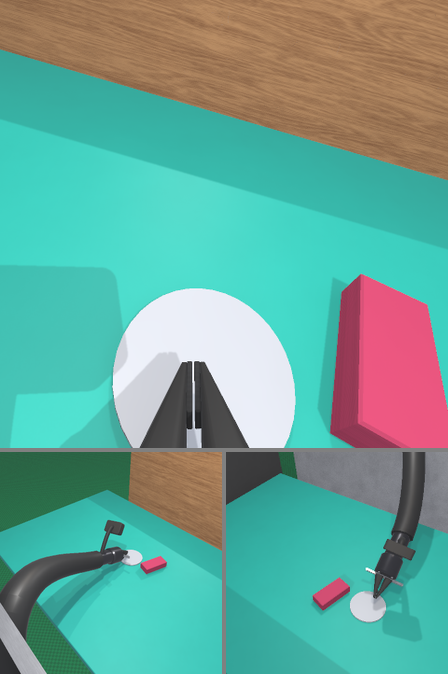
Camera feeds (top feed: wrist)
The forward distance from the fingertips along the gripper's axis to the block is 1.6 centimetres.
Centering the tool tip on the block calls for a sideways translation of 9.5 centimetres to the right.
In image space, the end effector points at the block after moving down.
